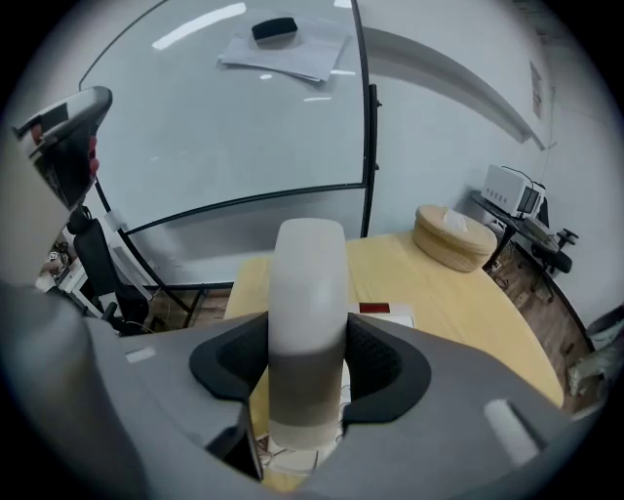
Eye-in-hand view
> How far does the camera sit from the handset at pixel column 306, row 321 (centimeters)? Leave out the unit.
7.7
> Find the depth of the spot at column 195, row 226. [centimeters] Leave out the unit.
77.4
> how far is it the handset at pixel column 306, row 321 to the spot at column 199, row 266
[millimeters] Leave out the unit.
1228
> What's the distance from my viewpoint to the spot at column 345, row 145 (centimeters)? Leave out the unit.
38.1
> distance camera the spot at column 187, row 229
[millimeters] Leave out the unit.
781
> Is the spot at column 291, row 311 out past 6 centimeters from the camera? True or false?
True.
